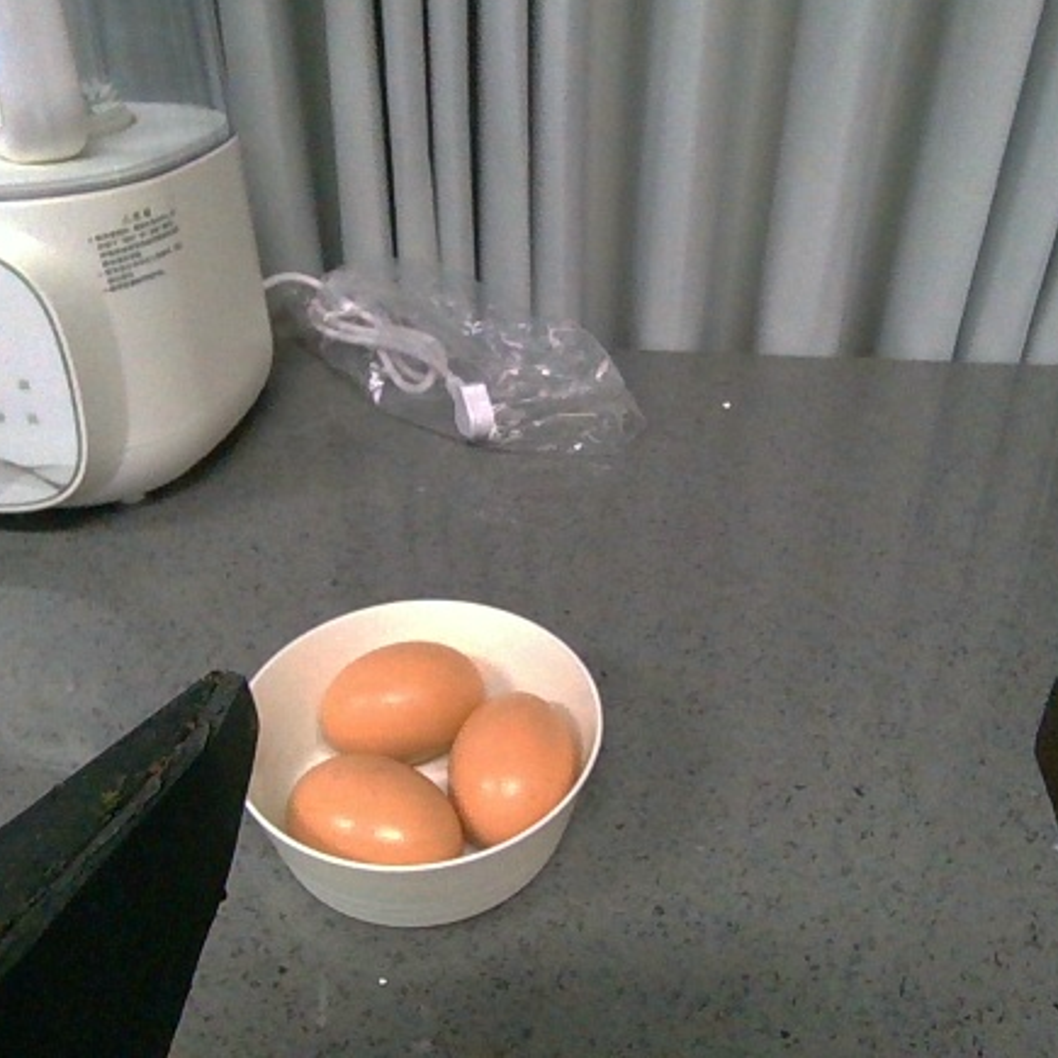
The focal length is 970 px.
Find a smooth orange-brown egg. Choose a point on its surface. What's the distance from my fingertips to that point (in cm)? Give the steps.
Where the fingertips would meet: pixel (627, 703), depth ≈ 10.0 cm
Smooth orange-brown egg: pixel (363, 808), depth ≈ 28.4 cm
Ahead = object depth - fingertip depth = 28.4 - 10.0 = 18.4 cm
Right of the fingertips ≈ -6.3 cm
Down from the fingertips ≈ 7.2 cm
Straight-line distance = sqrt(ahead^2 + right^2 + down^2) = sqrt(18.4^2 + (-6.3)^2 + 7.2^2) = 20.7 cm
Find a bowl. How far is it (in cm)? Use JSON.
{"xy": [519, 655], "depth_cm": 35.2}
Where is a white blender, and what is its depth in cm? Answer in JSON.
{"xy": [23, 314], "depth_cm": 40.1}
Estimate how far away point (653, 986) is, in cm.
27.9
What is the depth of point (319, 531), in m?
0.487
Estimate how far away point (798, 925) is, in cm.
29.7
